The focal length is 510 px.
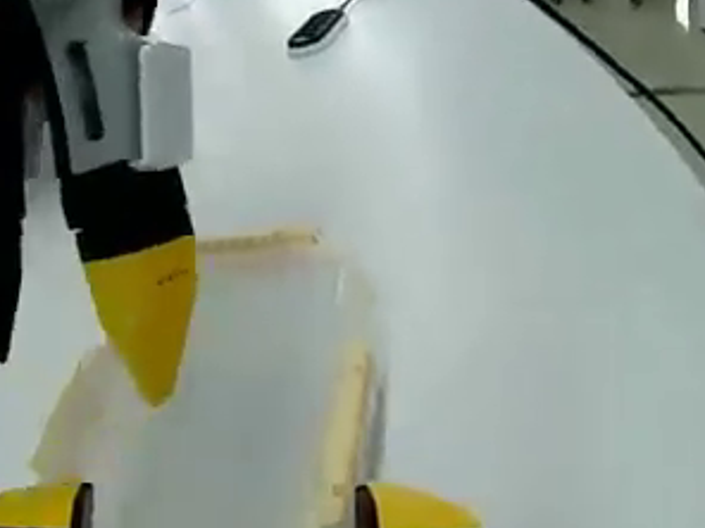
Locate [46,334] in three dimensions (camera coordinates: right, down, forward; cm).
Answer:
(-21.1, 5.1, 30.3)

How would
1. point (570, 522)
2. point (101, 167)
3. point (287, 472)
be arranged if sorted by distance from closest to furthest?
1. point (101, 167)
2. point (570, 522)
3. point (287, 472)

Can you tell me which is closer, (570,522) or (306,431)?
(570,522)

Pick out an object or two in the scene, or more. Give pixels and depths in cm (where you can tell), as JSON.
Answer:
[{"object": "yellow latch", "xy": [339, 438]}, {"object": "white tabletop", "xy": [568, 284], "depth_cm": 25.6}, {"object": "black cable", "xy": [629, 79]}, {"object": "clear container", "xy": [222, 474]}]

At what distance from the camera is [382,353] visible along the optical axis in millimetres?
250

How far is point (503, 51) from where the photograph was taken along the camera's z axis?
45.9 cm

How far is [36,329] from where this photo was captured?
30.7 cm

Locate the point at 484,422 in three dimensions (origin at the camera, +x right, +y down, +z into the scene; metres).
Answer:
(0.062, 0.069, 0.213)

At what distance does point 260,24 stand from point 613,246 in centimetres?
60.2

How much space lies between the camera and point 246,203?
36.2cm

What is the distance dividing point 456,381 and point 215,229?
20.3 cm

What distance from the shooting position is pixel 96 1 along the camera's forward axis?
9.4 cm

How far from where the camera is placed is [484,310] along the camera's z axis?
0.256 metres

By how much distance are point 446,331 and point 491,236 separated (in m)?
0.072

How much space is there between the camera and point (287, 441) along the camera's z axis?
224 millimetres

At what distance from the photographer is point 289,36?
0.610 m

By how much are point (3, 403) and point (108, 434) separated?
0.320 feet

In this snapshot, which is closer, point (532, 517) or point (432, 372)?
point (532, 517)
